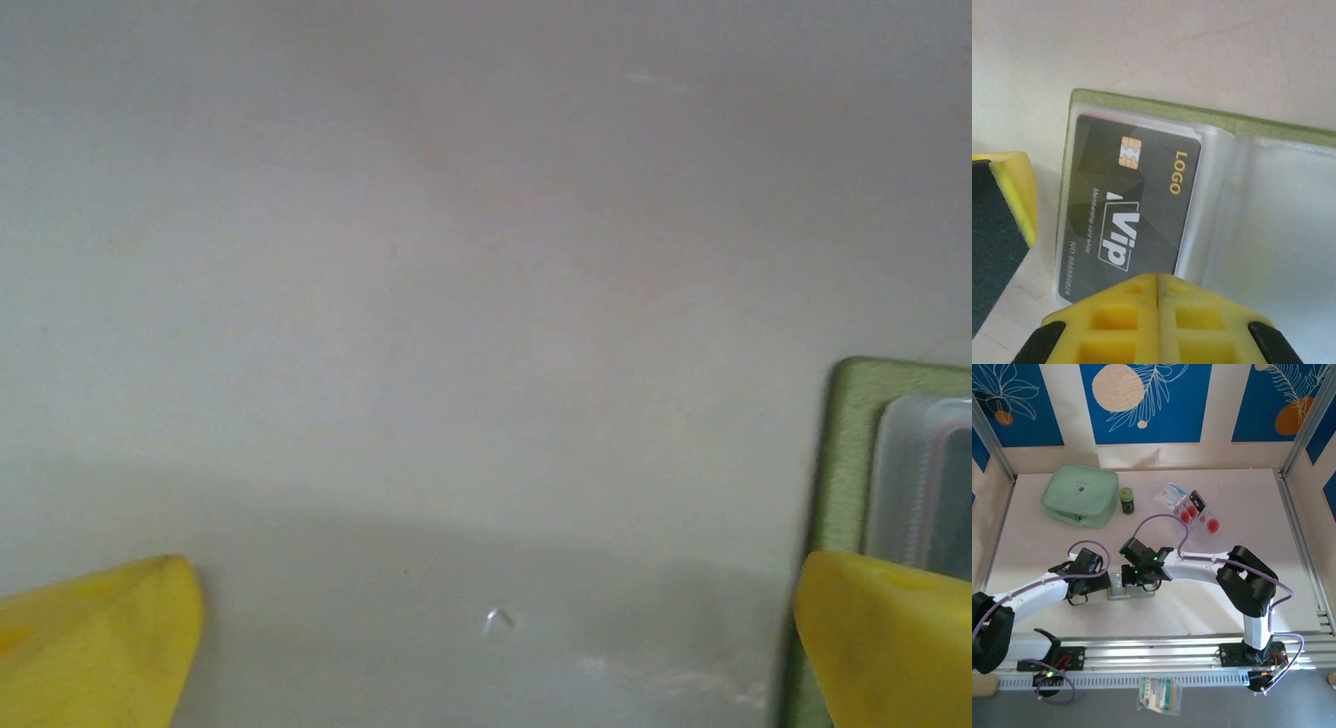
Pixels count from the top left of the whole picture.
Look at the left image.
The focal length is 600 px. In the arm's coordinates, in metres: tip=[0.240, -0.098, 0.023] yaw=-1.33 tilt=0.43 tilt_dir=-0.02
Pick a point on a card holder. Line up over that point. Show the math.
Card holder: at (837, 456)
Going straight down, the gripper lands at: (490, 564)
Offset right in the image: about 0.062 m
Offset up in the image: about 0.017 m
Image right, in the arm's axes = (cos(yaw), sin(yaw)) = (cos(-1.33), sin(-1.33)) = (0.238, -0.971)
Image up, in the arm's axes = (-sin(yaw), cos(yaw)) = (0.971, 0.238)
Move = offset right * image right + offset up * image up = 0.062 * (0.238, -0.971) + 0.017 * (0.971, 0.238) = (0.031, -0.056) m
Target = tip + move = (0.240, -0.098) + (0.031, -0.056) = (0.271, -0.154) m
Length of the move = sqrt(0.031^2 + (-0.056)^2) = 0.064 m
Lined up before the move (within 0.02 m)? 0.064 >= 0.02, so no
